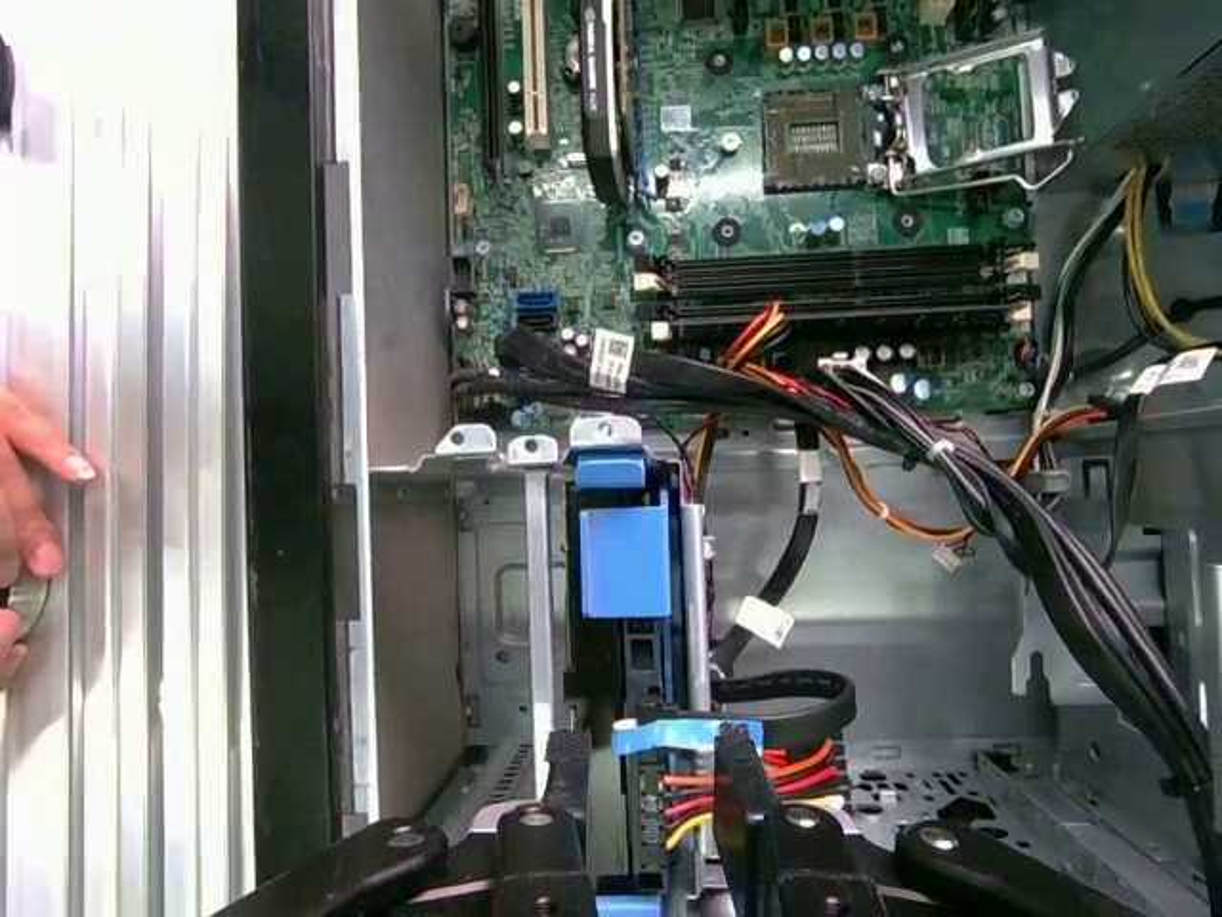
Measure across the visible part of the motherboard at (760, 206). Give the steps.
True size ≈ 24.1 cm
Edge pixels: (451, 206), (1028, 206)
Size in the image = 1028 − 451 = 577 px
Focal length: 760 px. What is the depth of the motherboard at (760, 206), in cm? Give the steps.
Distance from the camera = focal length × true size ÷ size in the image = 760 × 24.1 ÷ 577 = 31.7 cm
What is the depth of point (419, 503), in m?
0.284
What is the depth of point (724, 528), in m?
0.333
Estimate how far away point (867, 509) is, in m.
0.329
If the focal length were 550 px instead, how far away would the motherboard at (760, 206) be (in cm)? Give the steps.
Distance from the camera = focal length × true size ÷ size in the image = 550 × 24.1 ÷ 577 = 23.0 cm
